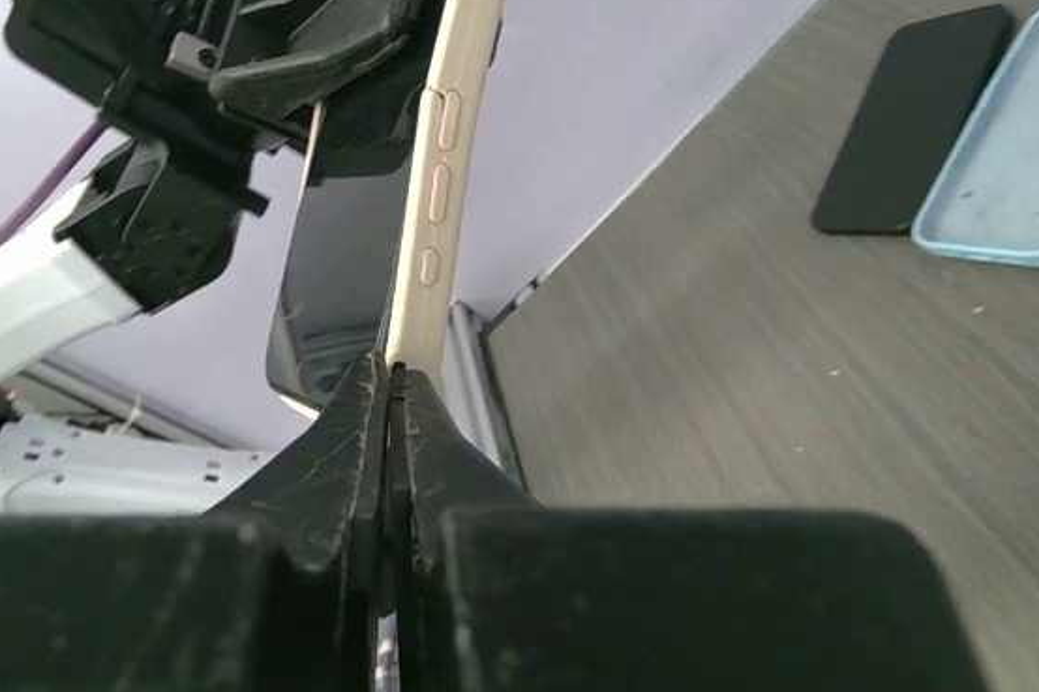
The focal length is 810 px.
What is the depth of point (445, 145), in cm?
14.8
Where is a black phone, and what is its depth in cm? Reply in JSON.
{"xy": [940, 60], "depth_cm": 46.3}
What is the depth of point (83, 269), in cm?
36.4
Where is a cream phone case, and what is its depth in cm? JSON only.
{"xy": [458, 81], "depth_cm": 14.9}
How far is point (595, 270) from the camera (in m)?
0.657
